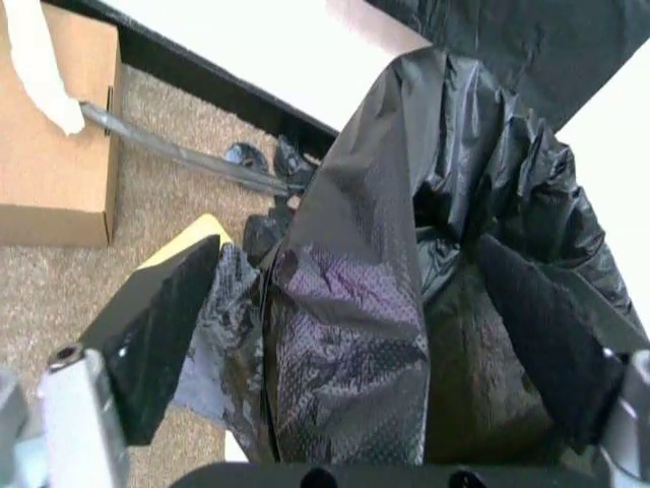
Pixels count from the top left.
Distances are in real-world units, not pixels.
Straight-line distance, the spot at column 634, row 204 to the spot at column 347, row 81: 0.506 metres.
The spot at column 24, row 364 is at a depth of 0.279 metres.
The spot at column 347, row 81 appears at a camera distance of 0.437 metres.
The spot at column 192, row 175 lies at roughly 0.413 metres from the camera.
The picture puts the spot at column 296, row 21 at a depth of 0.386 metres.
